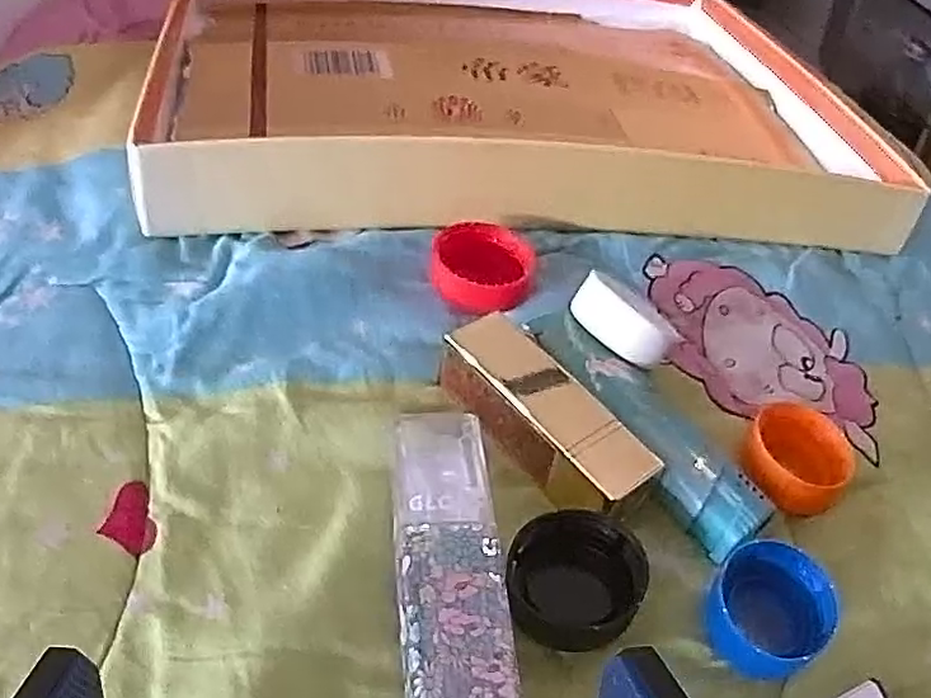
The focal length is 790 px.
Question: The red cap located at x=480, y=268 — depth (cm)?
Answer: About 23.4 cm.

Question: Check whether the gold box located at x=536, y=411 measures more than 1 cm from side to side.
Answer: Yep.

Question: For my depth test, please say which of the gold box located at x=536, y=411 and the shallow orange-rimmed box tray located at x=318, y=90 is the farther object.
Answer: The shallow orange-rimmed box tray.

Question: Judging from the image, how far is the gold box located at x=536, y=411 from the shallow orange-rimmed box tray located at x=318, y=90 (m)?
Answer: About 0.189 m.

